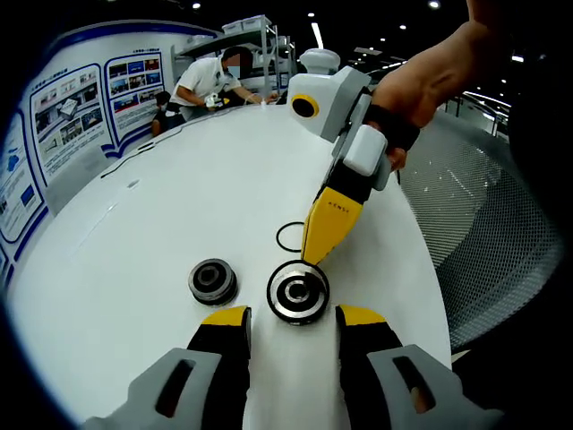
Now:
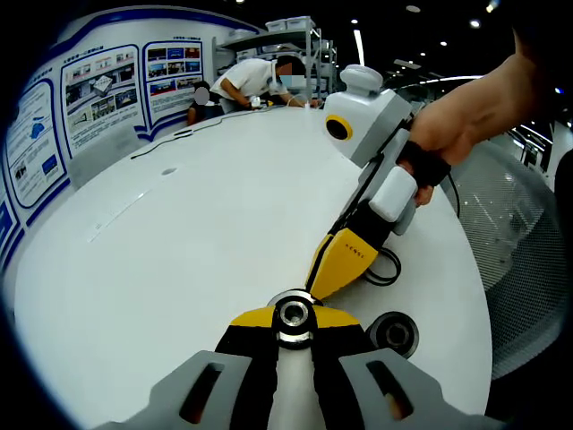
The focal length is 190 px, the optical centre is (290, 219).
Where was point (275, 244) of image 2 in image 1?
[212, 227]
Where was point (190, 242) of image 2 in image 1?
[150, 237]
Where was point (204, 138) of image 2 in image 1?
[168, 147]
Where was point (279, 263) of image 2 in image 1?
[214, 241]
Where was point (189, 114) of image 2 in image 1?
[153, 126]
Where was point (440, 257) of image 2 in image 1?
[371, 221]
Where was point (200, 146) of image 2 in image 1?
[161, 156]
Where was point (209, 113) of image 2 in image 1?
[171, 123]
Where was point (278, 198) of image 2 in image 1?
[220, 191]
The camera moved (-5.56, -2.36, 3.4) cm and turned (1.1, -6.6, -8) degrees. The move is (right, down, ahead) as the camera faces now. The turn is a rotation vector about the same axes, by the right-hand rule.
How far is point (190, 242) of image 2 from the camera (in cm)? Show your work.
Match in image 1: (150, 237)
Lens distortion: too large to triangulate
Depth ≈ 20.0 cm
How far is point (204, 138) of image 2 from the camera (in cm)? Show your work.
Match in image 1: (168, 147)
Lens distortion: too large to triangulate
Depth ≈ 60.5 cm
